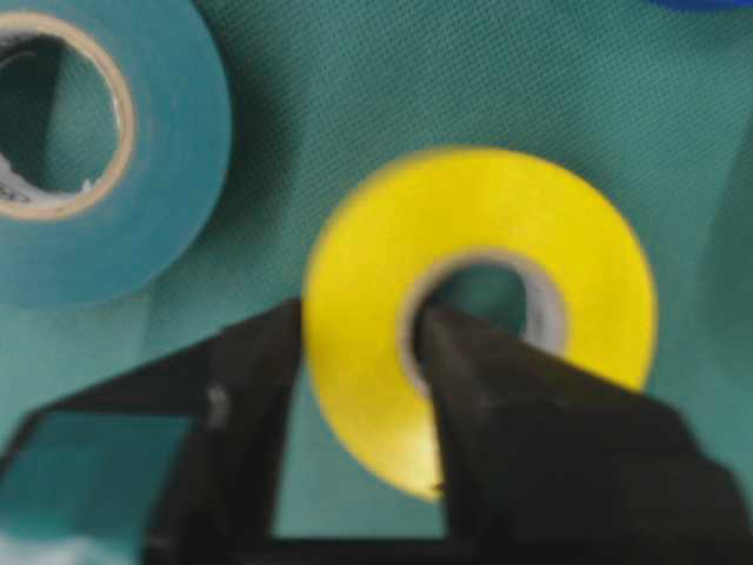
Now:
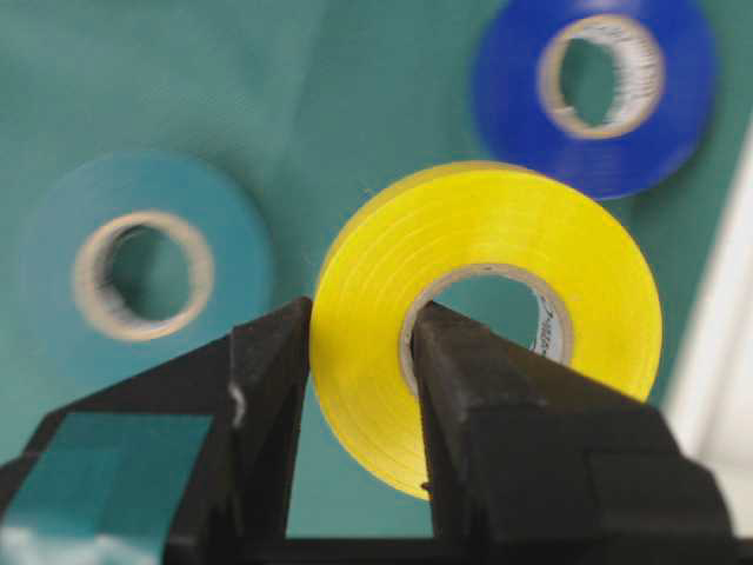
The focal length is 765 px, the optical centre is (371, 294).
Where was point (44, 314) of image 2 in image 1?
out of view
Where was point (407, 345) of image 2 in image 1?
moved
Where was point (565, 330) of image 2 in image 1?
moved
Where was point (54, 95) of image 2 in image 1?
out of view
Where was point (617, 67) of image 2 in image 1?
out of view
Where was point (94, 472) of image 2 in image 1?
on the gripper
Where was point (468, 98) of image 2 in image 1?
out of view
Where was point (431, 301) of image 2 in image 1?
moved
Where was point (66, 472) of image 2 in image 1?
on the gripper
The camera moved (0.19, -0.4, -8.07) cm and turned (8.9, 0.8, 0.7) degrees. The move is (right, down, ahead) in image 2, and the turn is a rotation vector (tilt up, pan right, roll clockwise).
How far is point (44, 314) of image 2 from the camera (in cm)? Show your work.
Same point in image 1: out of view, so can't triangulate
Depth ≈ 22.1 cm
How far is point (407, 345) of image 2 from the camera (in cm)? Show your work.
Same point in image 1: it moved, so can't triangulate
Depth ≈ 13.9 cm
